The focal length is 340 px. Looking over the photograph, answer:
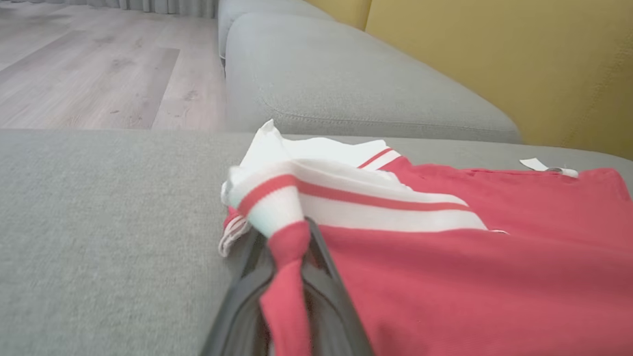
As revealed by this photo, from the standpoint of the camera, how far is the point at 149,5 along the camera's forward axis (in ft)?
9.938

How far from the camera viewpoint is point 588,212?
0.297m

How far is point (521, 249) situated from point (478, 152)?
292 mm

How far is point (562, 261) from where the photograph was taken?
17.9cm

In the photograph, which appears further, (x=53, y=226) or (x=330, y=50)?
(x=330, y=50)

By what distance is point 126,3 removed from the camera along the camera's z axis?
2.971 meters

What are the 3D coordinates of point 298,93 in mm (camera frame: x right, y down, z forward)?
(-33, -150, 603)

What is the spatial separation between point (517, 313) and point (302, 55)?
2.397ft

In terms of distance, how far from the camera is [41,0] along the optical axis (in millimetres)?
2762

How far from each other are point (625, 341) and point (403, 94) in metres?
0.567

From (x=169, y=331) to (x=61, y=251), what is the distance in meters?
0.088

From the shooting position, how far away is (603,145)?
70.2 centimetres

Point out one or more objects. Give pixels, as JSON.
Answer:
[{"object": "red cloth", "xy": [286, 267]}]

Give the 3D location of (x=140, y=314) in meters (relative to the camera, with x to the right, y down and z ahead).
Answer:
(-0.088, 0.068, 0.154)

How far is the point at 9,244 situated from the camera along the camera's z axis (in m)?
0.174

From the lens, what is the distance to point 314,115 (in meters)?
0.569

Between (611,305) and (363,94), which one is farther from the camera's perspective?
(363,94)
